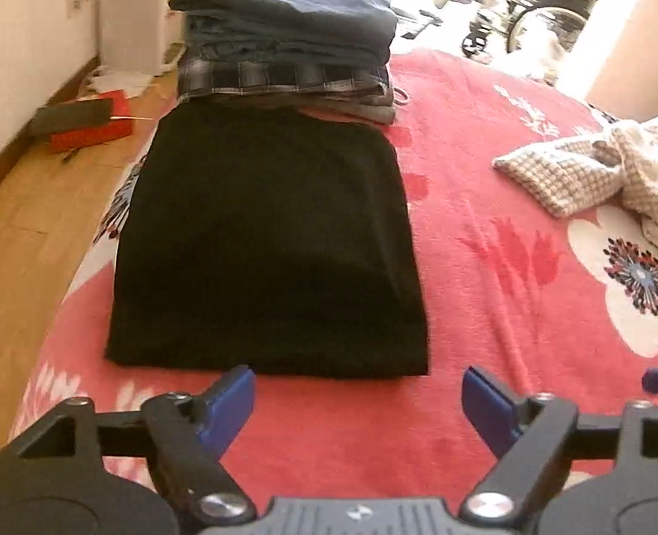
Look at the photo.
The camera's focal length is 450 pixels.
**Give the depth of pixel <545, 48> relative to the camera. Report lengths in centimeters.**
Around 173.5 centimeters.

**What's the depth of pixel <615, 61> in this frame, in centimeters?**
Around 140.2 centimeters.

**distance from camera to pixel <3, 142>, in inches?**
Around 37.0 inches.

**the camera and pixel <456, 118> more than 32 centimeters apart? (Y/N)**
Y.

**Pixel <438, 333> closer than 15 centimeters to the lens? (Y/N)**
N.

